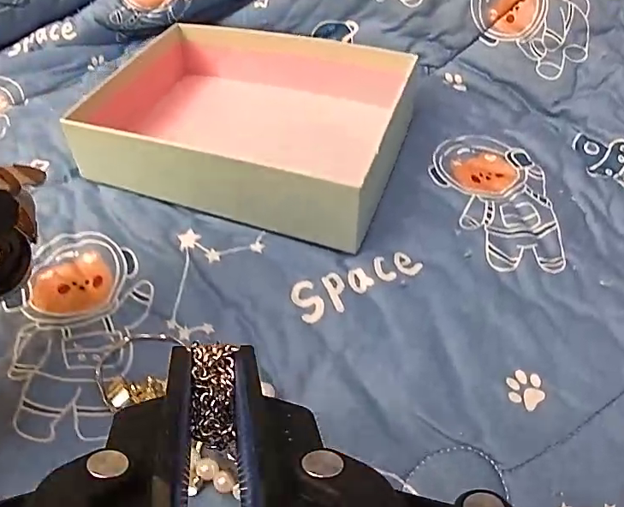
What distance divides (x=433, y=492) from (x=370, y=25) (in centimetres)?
36.8

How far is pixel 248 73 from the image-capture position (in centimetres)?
40.5

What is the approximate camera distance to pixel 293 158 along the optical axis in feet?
1.139

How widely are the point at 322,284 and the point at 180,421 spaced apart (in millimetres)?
186

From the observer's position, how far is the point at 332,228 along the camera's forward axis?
280 mm

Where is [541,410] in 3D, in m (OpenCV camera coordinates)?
(0.113, 0.075, 0.230)

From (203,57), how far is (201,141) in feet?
0.312

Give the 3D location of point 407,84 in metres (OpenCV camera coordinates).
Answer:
(0.064, -0.106, 0.322)

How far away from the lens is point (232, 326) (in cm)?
26.0

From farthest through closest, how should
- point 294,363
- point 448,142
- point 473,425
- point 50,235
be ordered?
point 448,142
point 50,235
point 294,363
point 473,425

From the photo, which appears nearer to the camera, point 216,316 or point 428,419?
point 428,419

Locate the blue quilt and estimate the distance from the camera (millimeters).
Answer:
(596,272), 279 millimeters

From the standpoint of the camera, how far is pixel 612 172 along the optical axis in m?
0.338

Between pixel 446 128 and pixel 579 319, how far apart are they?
171 mm

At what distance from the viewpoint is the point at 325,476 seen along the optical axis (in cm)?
8.1

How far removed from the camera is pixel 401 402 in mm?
236

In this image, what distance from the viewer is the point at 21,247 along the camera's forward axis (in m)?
0.193

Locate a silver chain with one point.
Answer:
(212, 396)
